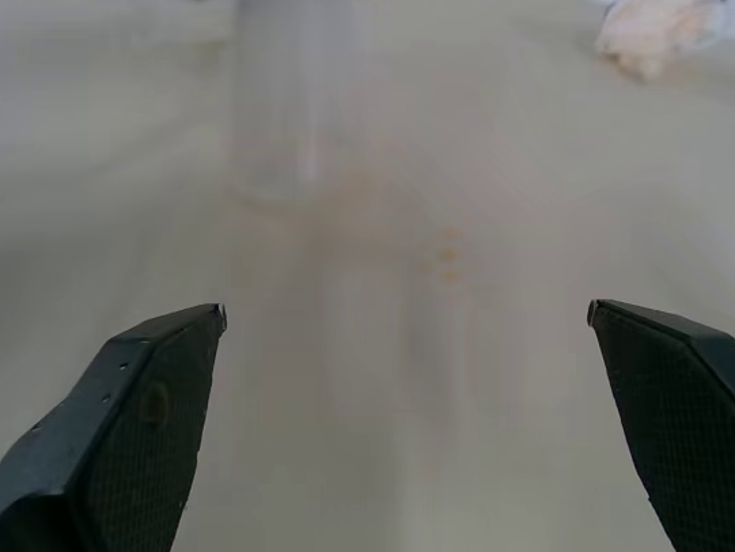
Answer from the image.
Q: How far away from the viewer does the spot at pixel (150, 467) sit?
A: 7 centimetres
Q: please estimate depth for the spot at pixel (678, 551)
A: 7 centimetres
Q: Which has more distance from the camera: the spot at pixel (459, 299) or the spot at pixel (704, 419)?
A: The spot at pixel (459, 299)
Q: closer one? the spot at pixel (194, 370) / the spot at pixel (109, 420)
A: The spot at pixel (109, 420)
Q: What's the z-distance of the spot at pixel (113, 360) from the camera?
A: 7 centimetres
